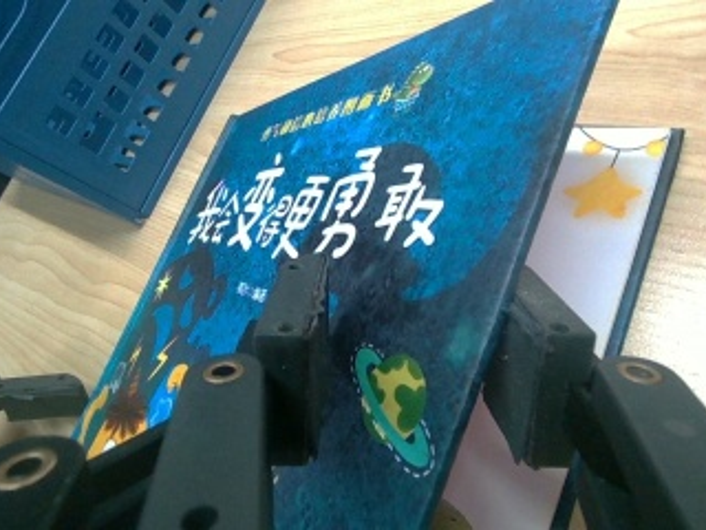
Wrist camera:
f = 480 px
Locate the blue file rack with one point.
(80, 89)
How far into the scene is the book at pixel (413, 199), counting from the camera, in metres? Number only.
0.107
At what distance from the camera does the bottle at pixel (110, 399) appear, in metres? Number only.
bottle not visible
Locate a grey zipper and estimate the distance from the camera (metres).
can't see any grey zipper
